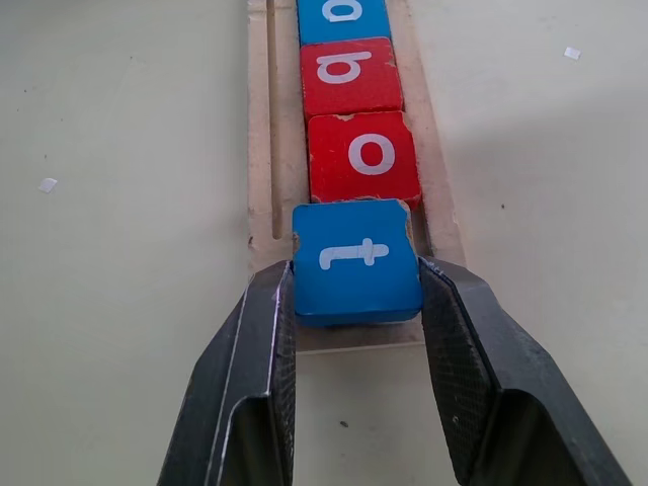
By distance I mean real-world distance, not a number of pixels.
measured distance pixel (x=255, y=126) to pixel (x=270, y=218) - 1.3 inches
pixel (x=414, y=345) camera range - 4.0 inches
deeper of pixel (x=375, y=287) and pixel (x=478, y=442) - Pixel (x=375, y=287)
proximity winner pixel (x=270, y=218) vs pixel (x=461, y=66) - Pixel (x=270, y=218)
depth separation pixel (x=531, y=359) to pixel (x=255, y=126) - 2.6 inches
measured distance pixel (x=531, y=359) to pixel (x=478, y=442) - 0.6 inches
